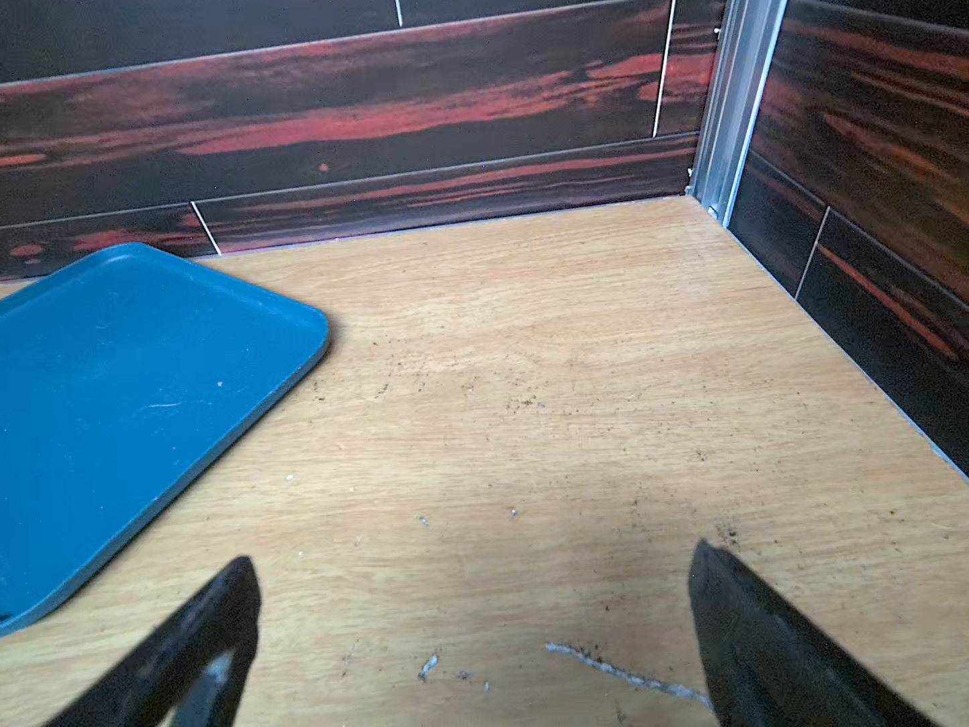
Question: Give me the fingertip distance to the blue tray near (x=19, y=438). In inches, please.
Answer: 13.3

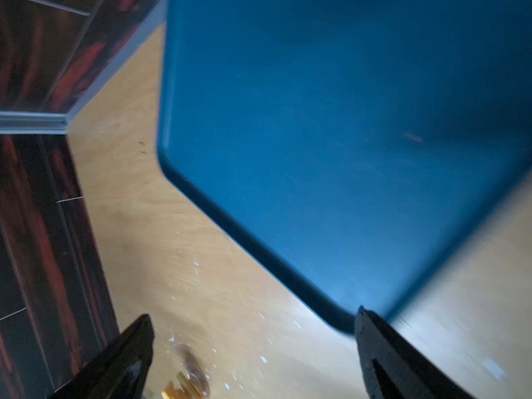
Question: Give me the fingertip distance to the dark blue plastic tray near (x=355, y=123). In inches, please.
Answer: 5.2

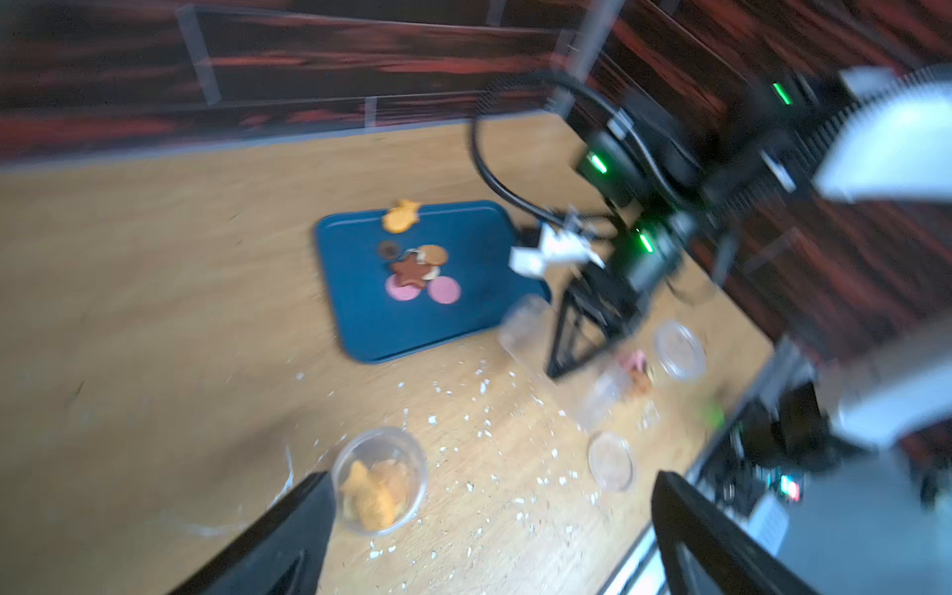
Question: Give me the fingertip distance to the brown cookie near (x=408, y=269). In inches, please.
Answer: 15.1

